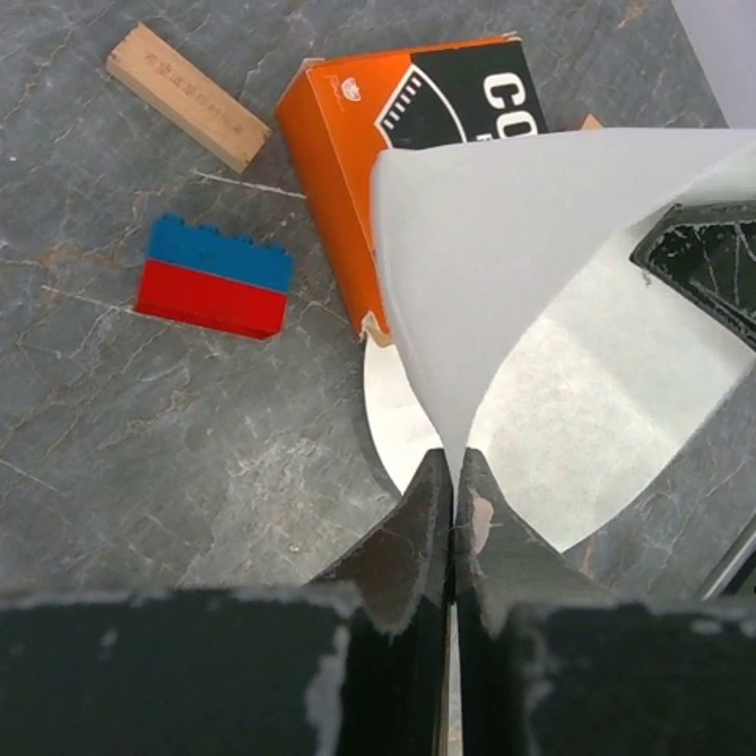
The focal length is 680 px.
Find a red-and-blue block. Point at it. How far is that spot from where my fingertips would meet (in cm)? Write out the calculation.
Where the fingertips would meet: pixel (453, 465), depth: about 14.9 cm
Red-and-blue block: pixel (213, 276), depth: about 30.9 cm
Ahead = object depth - fingertip depth = 30.9 - 14.9 = 16.0 cm
Right of the fingertips: about -11.1 cm
Down from the fingertips: about -6.6 cm
Distance = sqrt(ahead^2 + right^2 + down^2) = sqrt(16.0^2 + (-11.1)^2 + (-6.6)^2) = 20.6 cm
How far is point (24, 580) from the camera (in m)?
0.292
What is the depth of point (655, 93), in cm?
51.0
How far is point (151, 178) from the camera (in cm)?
32.7
